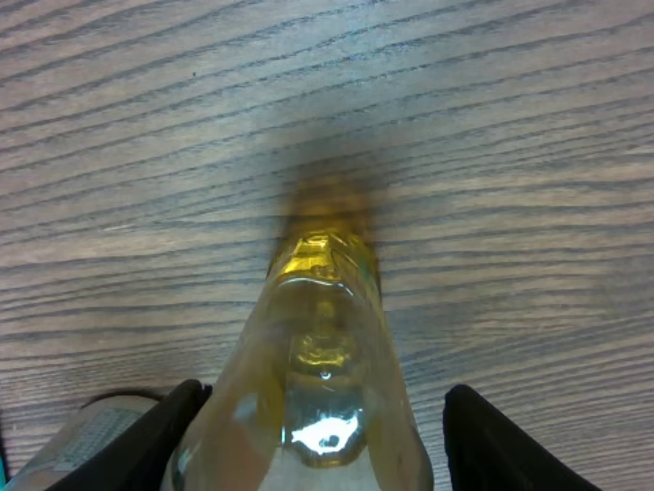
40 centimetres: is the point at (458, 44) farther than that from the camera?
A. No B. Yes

A

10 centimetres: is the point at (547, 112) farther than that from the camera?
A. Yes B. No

A

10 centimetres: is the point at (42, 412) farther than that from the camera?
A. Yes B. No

A

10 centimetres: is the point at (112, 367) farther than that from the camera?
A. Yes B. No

A

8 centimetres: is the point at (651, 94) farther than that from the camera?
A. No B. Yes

B

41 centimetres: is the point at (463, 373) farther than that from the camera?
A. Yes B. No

B

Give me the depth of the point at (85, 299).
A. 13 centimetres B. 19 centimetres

B

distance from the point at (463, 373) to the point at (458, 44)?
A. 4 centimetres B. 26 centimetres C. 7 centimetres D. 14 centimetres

D

